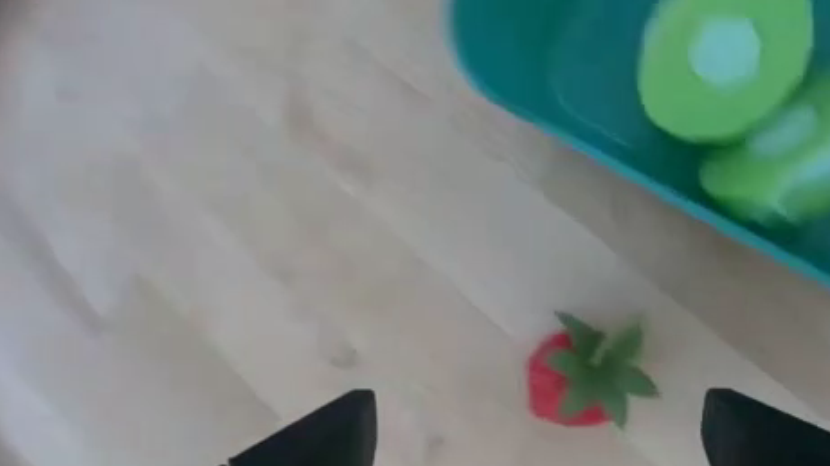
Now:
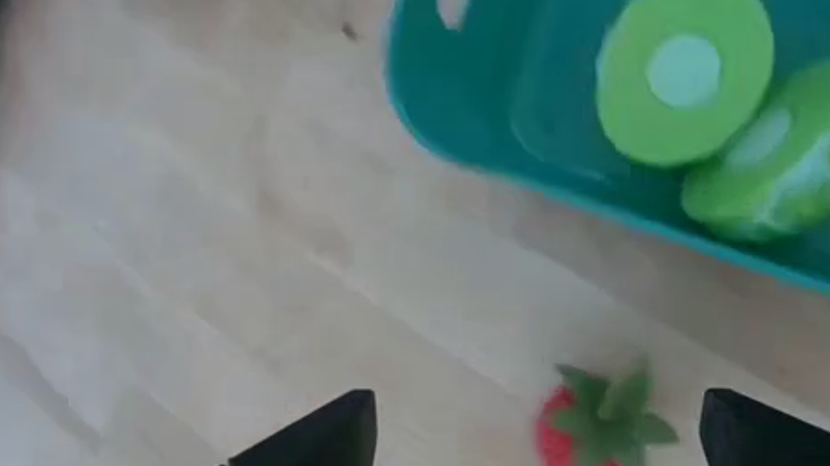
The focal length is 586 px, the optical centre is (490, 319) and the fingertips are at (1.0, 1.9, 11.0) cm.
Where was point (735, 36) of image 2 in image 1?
[778, 26]
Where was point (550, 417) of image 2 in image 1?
[545, 356]
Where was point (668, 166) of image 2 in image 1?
[694, 140]
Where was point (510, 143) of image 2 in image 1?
[547, 93]
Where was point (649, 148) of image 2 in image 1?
[678, 120]
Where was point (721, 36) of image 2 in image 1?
[765, 24]
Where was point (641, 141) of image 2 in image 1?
[673, 112]
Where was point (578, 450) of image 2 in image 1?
[568, 390]
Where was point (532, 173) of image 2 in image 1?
[564, 125]
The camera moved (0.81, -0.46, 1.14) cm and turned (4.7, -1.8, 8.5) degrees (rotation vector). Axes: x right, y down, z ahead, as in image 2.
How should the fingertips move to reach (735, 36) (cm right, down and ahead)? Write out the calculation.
Match in image 1: (778, 26)
Lens distortion: small
With the camera's turn undone = (778, 26) rotated by (-4.7, 1.8, -8.5) degrees = (747, 41)
Parallax in x = 747 - 735 = 12 px
Pixels from centre = 747 - 490 = 257 px
Depth = (focal length * move right - pixels from centre * move ahead) / parallax = (586 * 0.81 - 257 * 1.14) / 12 = (474.66 - 292.98) / 12 = 181.68 / 12 = 15.1 cm
Right of the camera = (x - centre x) * depth / focal length = (735 - 490) * 15.1 / 586 = 6.3 cm
Down from the camera = (y - centre y) * depth / focal length = (36 - 319) * 15.1 / 586 = -7.3 cm
From the fingertips = (right, down, depth) - fingertips = (6.3, -7.3, 15.1) - (1.0, 1.9, 11.0) = (5.3, -9.2, 4.1) cm
Is that point where the fingertips would close? no
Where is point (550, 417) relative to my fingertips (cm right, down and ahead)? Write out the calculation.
Match in image 1: (545, 356)
Lens distortion: small
With the camera's turn undone = (545, 356) rotated by (-4.7, 1.8, -8.5) degrees = (573, 395)
Parallax in x = 573 - 550 = 23 px
Pixels from centre = 573 - 490 = 83 px
Depth = (focal length * move right - pixels from centre * move ahead) / parallax = (586 * 0.81 - 83 * 1.14) / 23 = (474.66 - 94.62) / 23 = 380.04 / 23 = 16.5 cm
Right of the camera = (x - centre x) * depth / focal length = (550 - 490) * 16.5 / 586 = 1.7 cm
Down from the camera = (y - centre y) * depth / focal length = (417 - 319) * 16.5 / 586 = 2.8 cm
From the fingertips = (right, down, depth) - fingertips = (1.7, 2.8, 16.5) - (1.0, 1.9, 11.0) = (0.7, 0.9, 5.5) cm
Is that point where the fingertips would close? no
